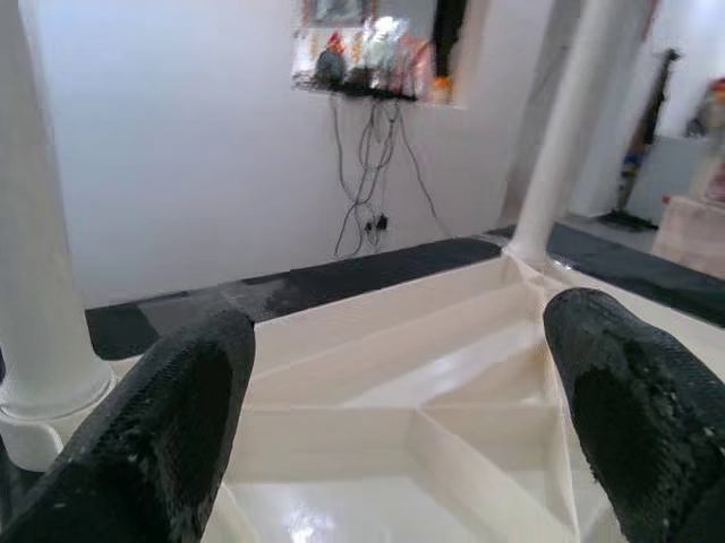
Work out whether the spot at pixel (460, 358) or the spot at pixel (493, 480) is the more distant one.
The spot at pixel (460, 358).
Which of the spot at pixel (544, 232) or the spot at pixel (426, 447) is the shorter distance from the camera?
The spot at pixel (426, 447).
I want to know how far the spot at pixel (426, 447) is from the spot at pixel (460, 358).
9.9 cm.
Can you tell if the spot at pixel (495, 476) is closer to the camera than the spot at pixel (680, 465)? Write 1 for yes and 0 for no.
0
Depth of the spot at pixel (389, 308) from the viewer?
31.6 cm.
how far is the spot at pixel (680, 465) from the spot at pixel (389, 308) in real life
25.6 cm.
